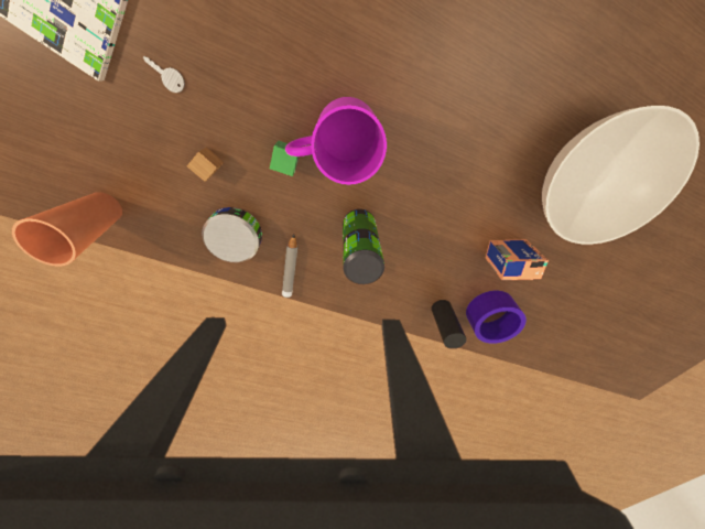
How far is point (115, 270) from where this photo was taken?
142.9 centimetres

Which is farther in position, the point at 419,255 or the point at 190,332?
the point at 190,332

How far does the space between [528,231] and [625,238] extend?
0.177 meters

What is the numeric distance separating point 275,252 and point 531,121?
0.429 meters

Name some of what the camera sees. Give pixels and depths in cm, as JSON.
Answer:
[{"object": "block", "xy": [283, 160], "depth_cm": 40.0}, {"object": "can", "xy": [361, 248], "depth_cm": 37.0}, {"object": "key", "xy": [169, 77], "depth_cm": 36.9}, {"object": "marker", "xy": [290, 267], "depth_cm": 51.2}, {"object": "mug", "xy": [345, 142], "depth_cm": 41.6}, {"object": "cup", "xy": [72, 224], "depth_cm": 37.4}]

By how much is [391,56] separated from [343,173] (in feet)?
0.499

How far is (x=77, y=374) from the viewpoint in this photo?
183.7 cm

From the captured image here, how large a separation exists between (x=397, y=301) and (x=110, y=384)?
2194 millimetres

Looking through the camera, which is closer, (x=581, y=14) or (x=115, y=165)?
(x=581, y=14)

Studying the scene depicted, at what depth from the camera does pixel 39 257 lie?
0.380 m

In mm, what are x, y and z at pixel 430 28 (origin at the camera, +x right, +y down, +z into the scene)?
(91, -277, 352)

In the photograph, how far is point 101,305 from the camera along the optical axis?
60.85 inches

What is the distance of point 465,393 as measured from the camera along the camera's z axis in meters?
2.074

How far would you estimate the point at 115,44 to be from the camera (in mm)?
352

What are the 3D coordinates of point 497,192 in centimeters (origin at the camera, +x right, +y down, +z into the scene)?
(22.6, -11.2, 46.7)

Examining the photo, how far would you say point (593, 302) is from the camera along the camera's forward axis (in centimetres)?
60.2

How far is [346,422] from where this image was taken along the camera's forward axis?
2232 millimetres

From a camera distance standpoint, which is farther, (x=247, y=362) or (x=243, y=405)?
(x=243, y=405)
